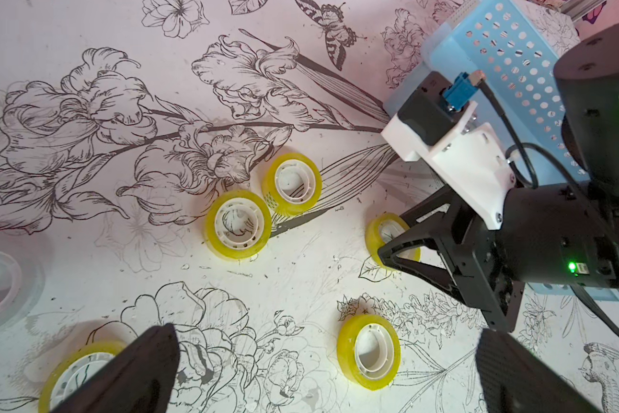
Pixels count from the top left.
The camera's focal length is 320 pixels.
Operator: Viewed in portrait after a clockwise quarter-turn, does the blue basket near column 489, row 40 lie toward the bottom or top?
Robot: bottom
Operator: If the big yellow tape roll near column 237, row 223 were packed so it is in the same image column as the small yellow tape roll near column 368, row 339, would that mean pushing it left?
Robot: no
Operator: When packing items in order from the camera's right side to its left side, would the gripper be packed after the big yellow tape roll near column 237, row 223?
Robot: no
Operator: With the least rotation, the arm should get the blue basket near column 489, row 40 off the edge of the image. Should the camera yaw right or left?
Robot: left
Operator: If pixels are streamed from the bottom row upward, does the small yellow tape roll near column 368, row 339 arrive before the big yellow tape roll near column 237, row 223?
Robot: yes
